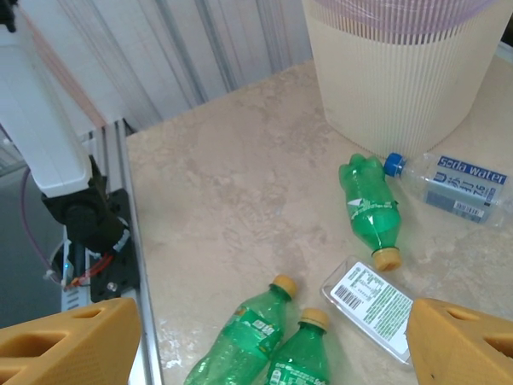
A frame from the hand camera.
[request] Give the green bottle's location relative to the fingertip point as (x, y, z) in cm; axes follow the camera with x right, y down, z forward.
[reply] (12.2, -1.5, 31.2)
